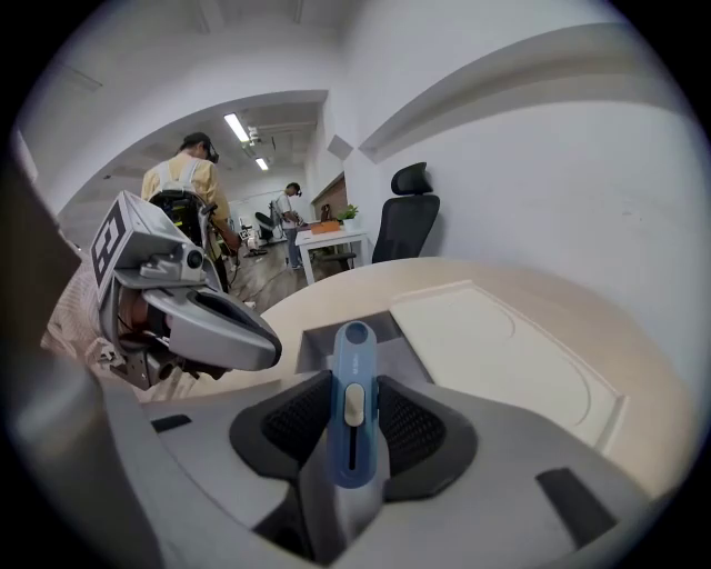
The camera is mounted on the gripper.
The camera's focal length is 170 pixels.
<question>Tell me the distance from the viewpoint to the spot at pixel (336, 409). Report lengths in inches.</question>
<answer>3.6 inches</answer>
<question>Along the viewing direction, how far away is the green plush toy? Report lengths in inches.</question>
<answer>I don't see any green plush toy in this image.</answer>
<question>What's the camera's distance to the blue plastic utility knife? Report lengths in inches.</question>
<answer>4.3 inches</answer>
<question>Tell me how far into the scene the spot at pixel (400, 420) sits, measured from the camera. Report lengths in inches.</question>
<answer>2.9 inches</answer>
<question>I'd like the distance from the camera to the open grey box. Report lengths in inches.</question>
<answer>8.5 inches</answer>
